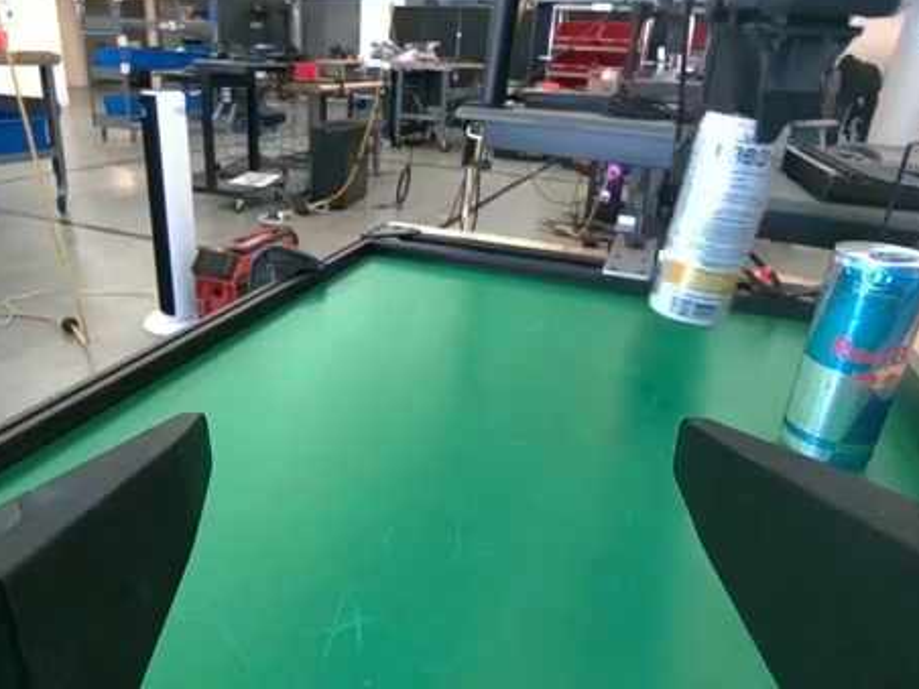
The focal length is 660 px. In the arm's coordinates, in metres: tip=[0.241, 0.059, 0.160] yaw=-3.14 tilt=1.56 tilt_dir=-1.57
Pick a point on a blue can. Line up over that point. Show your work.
Blue can: pixel (879, 281)
Spot straight below the gripper: below the image
Offset right in the image ~ 0.269 m
Offset up in the image ~ 0.259 m
Image right, in the arm's axes = (cos(yaw), sin(yaw)) = (cos(-3.14), sin(-3.14)) = (-1.000, -0.002)
Image up, in the arm's axes = (-sin(yaw), cos(yaw)) = (0.002, -1.000)
Move = offset right * image right + offset up * image up = 0.269 * (-1.000, -0.002) + 0.259 * (0.002, -1.000) = (-0.268, -0.260) m
Target = tip + move = (0.241, 0.059) + (-0.268, -0.260) = (-0.027, -0.201) m
Length of the move = sqrt((-0.268)**2 + (-0.260)**2) = 0.373 m
Already lined up (within 0.02 m)? 0.373 >= 0.02, so no
